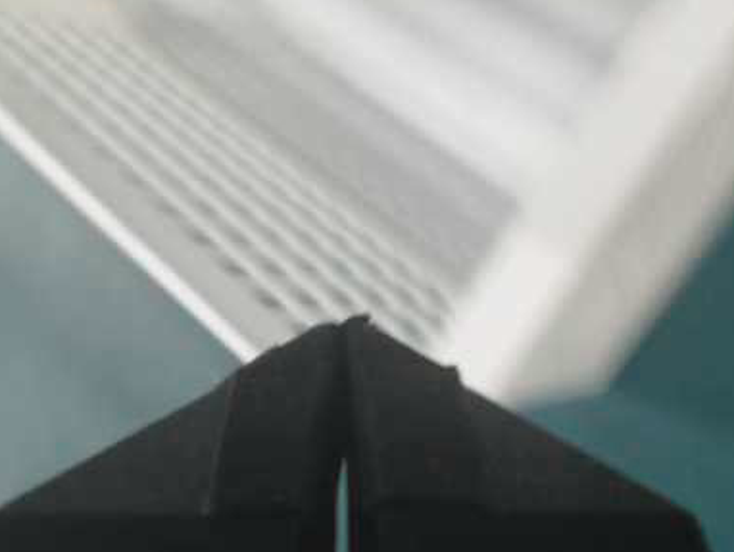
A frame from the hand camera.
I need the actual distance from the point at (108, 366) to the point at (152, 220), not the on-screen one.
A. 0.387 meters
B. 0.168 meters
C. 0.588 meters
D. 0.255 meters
B. 0.168 meters
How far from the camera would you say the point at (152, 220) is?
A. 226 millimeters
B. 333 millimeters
B. 333 millimeters
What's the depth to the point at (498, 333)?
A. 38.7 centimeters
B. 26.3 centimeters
B. 26.3 centimeters
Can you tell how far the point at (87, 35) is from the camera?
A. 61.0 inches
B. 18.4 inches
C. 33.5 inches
B. 18.4 inches
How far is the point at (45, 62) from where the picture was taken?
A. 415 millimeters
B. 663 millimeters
A. 415 millimeters
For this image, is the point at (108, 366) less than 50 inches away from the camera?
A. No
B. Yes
B. Yes
